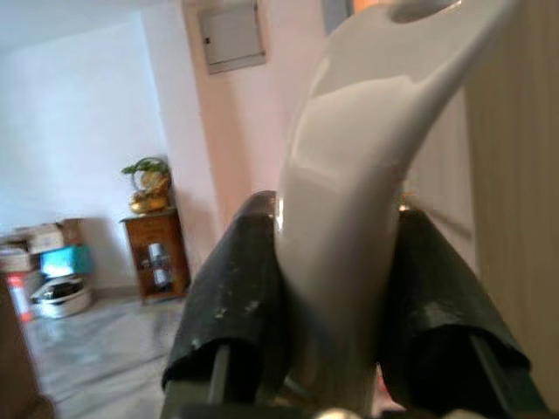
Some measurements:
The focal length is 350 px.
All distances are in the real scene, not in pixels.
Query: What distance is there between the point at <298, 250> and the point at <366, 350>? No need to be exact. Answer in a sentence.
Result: The point at <298, 250> and the point at <366, 350> sit about 25 mm from each other.
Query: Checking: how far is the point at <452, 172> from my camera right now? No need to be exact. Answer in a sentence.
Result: Looking through the camera, the point at <452, 172> is about 787 mm away.
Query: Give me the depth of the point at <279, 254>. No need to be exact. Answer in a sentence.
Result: The camera is separated from the point at <279, 254> by 63 mm.
